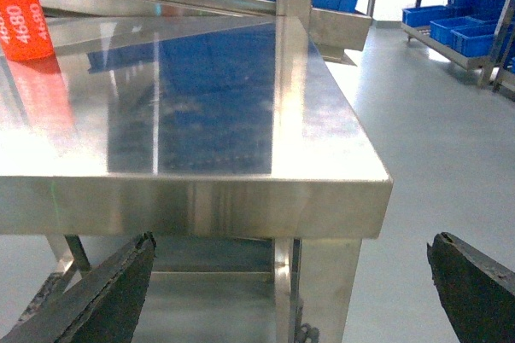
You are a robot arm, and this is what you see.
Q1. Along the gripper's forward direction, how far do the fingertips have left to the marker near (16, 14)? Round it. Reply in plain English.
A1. The remaining forward travel before the fingers are even with the marker near (16, 14) is 29 cm.

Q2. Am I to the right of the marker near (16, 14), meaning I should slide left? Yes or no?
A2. yes

